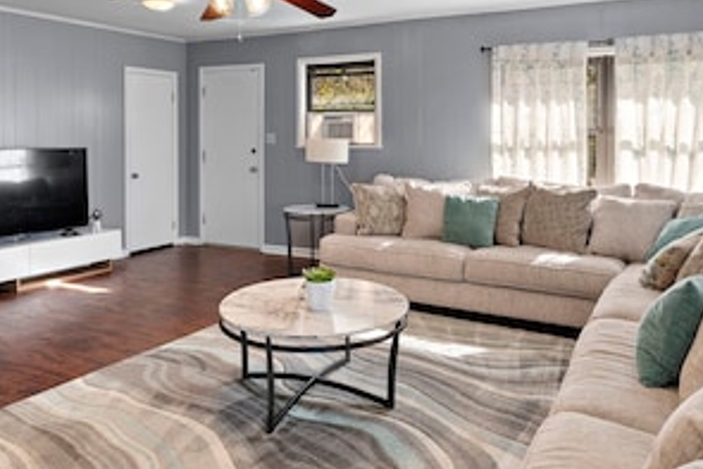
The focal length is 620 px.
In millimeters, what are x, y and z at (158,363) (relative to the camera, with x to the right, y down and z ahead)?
(-1066, 679, 3641)

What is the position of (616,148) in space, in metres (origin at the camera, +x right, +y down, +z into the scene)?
(2.13, -0.71, 4.84)

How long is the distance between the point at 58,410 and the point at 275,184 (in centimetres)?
388

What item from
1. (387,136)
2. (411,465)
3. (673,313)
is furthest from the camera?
(387,136)

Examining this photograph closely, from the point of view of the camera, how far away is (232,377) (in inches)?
135

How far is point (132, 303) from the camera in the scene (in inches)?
192

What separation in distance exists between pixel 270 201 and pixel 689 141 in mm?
4109

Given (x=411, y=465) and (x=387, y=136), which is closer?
(x=411, y=465)

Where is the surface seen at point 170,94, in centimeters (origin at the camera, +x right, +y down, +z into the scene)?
(-205, -163, 693)

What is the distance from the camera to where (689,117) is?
4.48m

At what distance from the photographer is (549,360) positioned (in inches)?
143

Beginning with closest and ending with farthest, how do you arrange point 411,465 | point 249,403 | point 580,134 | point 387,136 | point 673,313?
point 673,313 < point 411,465 < point 249,403 < point 580,134 < point 387,136

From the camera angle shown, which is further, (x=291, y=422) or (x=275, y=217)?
(x=275, y=217)

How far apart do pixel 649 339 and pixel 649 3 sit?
3.56m

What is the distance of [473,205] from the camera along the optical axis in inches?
182

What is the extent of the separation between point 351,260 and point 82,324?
192cm

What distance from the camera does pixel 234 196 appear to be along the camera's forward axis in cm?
699

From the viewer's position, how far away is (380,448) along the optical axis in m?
2.71

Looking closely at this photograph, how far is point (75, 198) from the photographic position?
5814mm

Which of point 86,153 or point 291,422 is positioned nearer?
point 291,422

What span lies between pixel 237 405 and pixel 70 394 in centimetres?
86

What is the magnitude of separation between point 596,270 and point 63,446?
3069 millimetres

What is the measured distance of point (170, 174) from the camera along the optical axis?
7.07 m
